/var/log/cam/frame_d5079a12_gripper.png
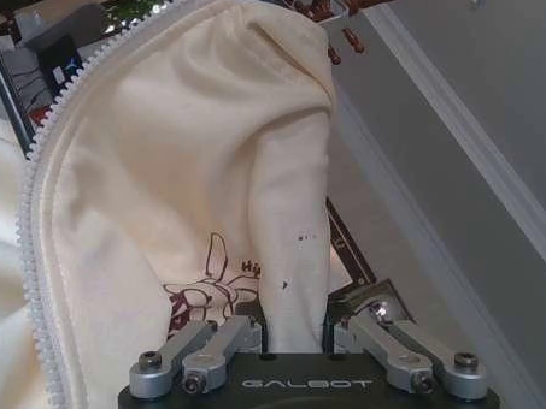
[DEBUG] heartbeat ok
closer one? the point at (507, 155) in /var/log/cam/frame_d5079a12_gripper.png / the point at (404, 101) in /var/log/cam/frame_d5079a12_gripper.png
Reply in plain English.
I'd say the point at (507, 155) in /var/log/cam/frame_d5079a12_gripper.png.

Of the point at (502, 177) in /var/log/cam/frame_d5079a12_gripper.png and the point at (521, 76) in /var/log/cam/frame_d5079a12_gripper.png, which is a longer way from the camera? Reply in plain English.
That's the point at (502, 177) in /var/log/cam/frame_d5079a12_gripper.png.

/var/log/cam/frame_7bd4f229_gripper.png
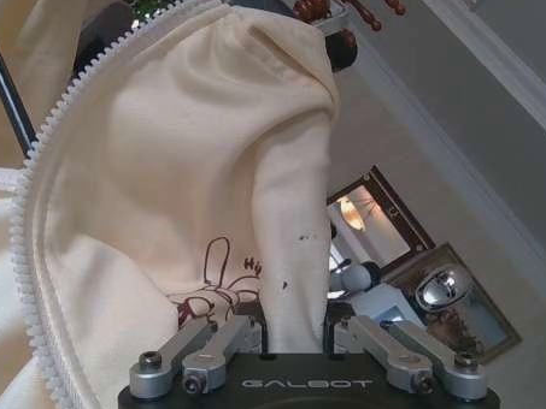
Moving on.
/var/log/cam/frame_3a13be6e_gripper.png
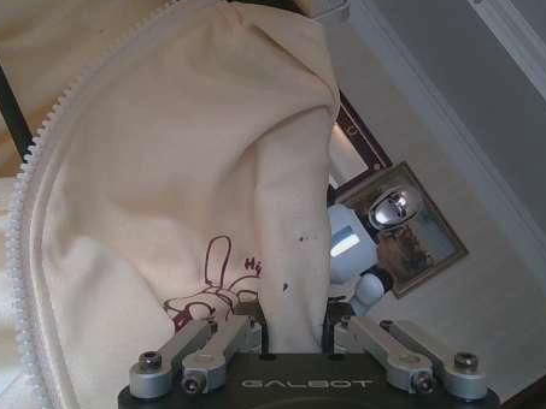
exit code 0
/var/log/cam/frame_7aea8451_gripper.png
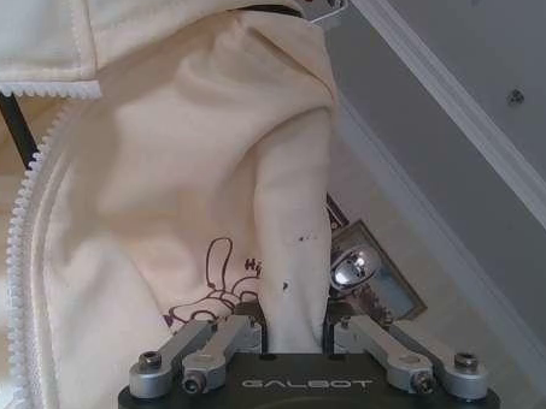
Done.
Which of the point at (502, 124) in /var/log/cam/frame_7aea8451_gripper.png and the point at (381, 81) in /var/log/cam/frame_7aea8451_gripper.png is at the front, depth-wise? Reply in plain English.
The point at (502, 124) in /var/log/cam/frame_7aea8451_gripper.png sits closer.

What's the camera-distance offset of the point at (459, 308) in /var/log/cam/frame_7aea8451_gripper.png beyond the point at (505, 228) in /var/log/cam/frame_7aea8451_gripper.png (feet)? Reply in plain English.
1.6 feet farther.

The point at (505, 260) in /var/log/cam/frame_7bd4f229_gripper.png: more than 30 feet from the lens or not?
no

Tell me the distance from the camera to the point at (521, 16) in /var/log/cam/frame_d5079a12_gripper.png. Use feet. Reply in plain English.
7.3 feet, roughly.

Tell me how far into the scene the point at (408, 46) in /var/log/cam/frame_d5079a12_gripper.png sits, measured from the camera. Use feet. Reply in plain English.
10.2 feet from the camera.

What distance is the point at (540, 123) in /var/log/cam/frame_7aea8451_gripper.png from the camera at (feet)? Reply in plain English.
The camera is 7.8 feet from the point at (540, 123) in /var/log/cam/frame_7aea8451_gripper.png.

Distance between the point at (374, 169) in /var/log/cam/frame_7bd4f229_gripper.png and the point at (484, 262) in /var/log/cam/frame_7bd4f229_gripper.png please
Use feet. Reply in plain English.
~3.4 feet

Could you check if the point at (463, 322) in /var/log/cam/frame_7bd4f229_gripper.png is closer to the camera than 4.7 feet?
no

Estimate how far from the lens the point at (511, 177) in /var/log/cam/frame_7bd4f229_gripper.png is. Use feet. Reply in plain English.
The point at (511, 177) in /var/log/cam/frame_7bd4f229_gripper.png sits about 10.4 feet away.

